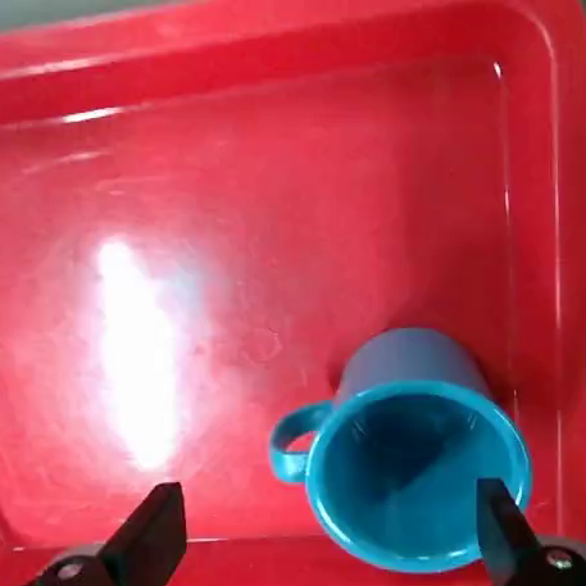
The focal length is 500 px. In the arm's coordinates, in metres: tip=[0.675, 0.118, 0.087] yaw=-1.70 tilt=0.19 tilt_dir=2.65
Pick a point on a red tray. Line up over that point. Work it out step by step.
Red tray: pixel (207, 232)
Where the gripper would land: (343, 439)
Gap right in the picture: about -0.064 m
Gap up in the picture: about 0.068 m
Picture right, in the arm's axes = (cos(yaw), sin(yaw)) = (cos(-1.70), sin(-1.70)) = (-0.129, -0.992)
Picture up, in the arm's axes = (-sin(yaw), cos(yaw)) = (0.992, -0.129)
Move = gap right * picture right + gap up * picture up = -0.064 * (-0.129, -0.992) + 0.068 * (0.992, -0.129) = (0.076, 0.055) m
New position = tip + move = (0.675, 0.118) + (0.076, 0.055) = (0.751, 0.173) m
Distance to move = sqrt(0.076^2 + 0.055^2) = 0.094 m
Lined up already (within 0.02 m)? 0.094 >= 0.02, so no
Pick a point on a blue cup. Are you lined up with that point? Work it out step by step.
Blue cup: pixel (410, 468)
Where the gripper would land: (343, 439)
Gap right in the picture: about 0.026 m
Gap up in the picture: about -0.037 m
Picture right, in the arm's axes = (cos(yaw), sin(yaw)) = (cos(-1.70), sin(-1.70)) = (-0.129, -0.992)
Picture up, in the arm's axes = (-sin(yaw), cos(yaw)) = (0.992, -0.129)
Move = gap right * picture right + gap up * picture up = 0.026 * (-0.129, -0.992) + (-0.037) * (0.992, -0.129) = (-0.040, -0.021) m
New position = tip + move = (0.675, 0.118) + (-0.040, -0.021) = (0.635, 0.097) m
Distance to move = sqrt((-0.040)^2 + (-0.021)^2) = 0.045 m
Lined up (within 0.02 m)? 0.045 >= 0.02, so no
